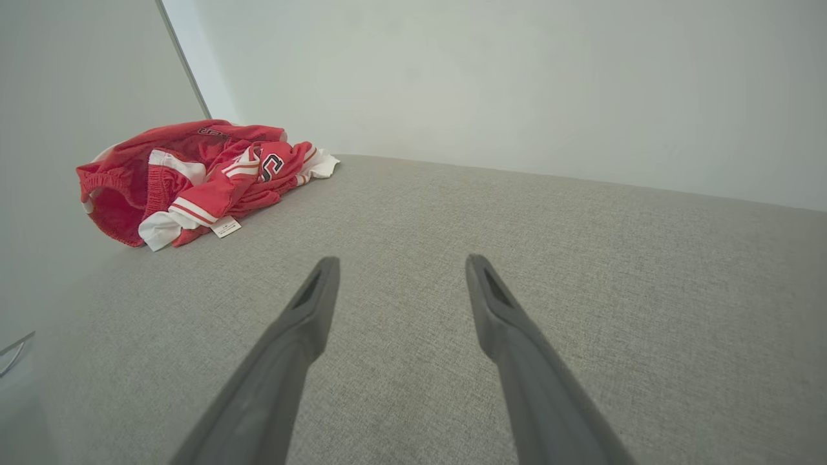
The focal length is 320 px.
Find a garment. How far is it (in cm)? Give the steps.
Position in the image: (196, 172)
Edges: (93, 220), (285, 133)
Size in the image = sqrt((285 - 93)^2 + (220 - 133)^2) = 211 px
Physical size ≈ 25.8 cm
Distance from the camera = focal length * physical size / size in the image = 320 * 25.8 / 211 = 39.1 cm
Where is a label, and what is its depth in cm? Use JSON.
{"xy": [225, 227], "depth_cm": 36.9}
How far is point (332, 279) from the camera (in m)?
0.101
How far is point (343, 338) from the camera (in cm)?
21.0
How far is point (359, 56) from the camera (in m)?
0.642
